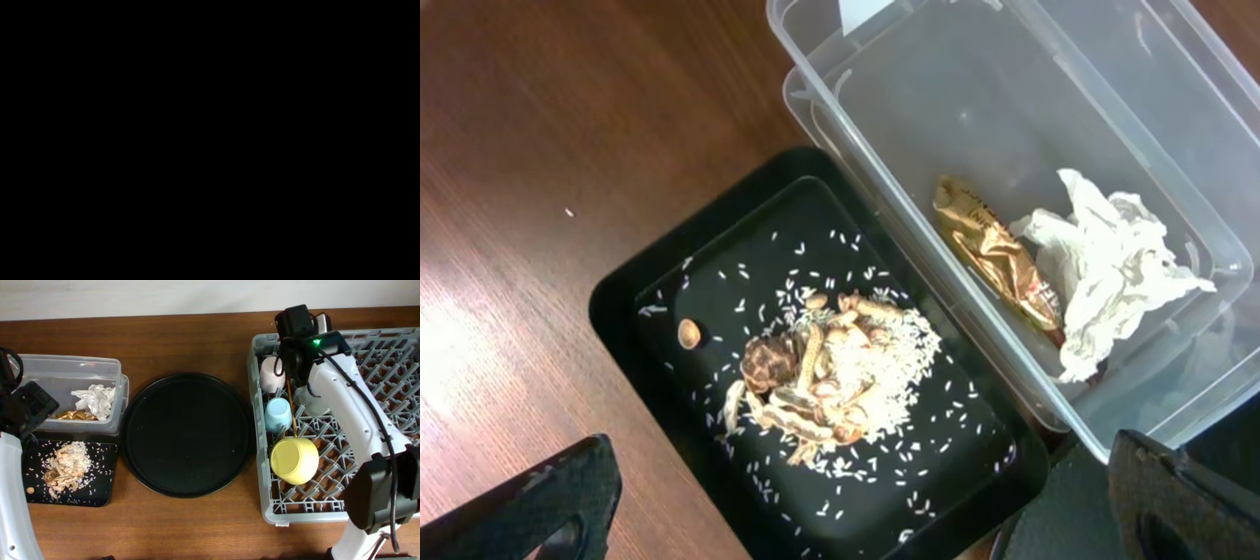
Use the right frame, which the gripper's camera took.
> I need the distance between the fingertips and the foil wrapper @ (991,257). Answer in a sentence.
Distance is 25.5 centimeters.
> What lateral offset do the fingertips have to make up to be aligned with the white tissue @ (1116,265)? Tell me briefly.
Approximately 15.4 centimeters to the right.
> Given the gripper's current pointing direction, how far ahead of the fingertips is the white tissue @ (1116,265)? Tell me briefly.
About 21.5 centimeters along the axis.
